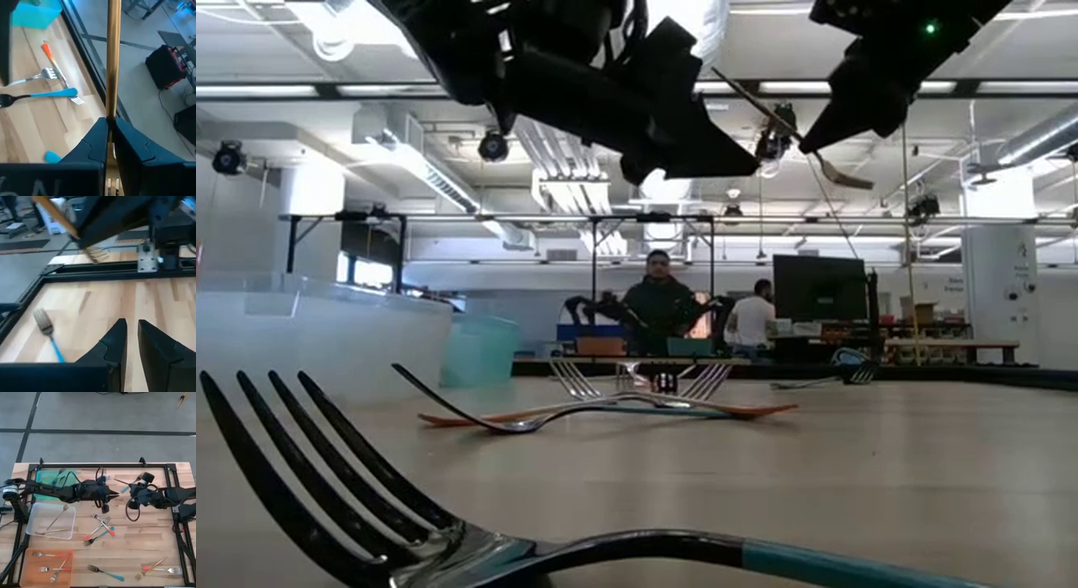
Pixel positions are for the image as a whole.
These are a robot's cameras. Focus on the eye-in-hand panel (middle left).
Horizontally, the teal-handled fork @ (50, 339) is offset from the gripper to the left.
In the end effector frame, the vertical misalignment between the approach axis and the teal-handled fork @ (50, 339) is 149 millimeters down.
The approach-axis offset between the TCP and the teal-handled fork @ (50, 339) is 205 millimeters.
